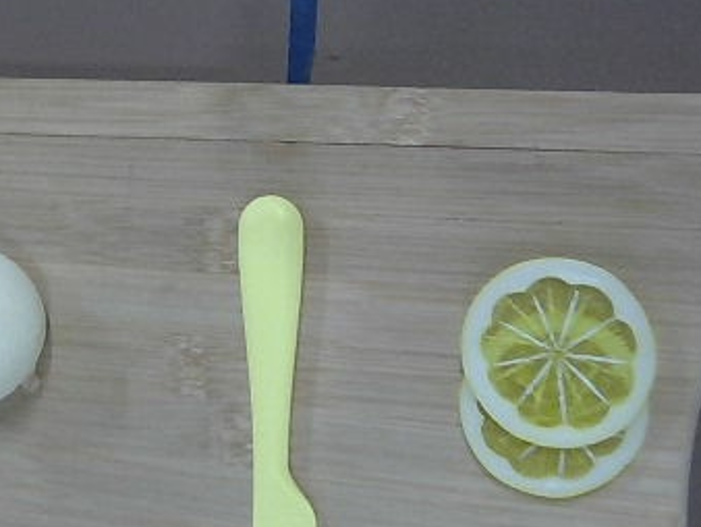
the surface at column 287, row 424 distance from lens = 32.6 cm
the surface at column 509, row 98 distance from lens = 30.3 cm
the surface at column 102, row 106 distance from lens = 34.0 cm
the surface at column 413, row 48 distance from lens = 32.4 cm
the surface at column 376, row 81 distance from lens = 32.9 cm
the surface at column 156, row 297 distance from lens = 33.8 cm
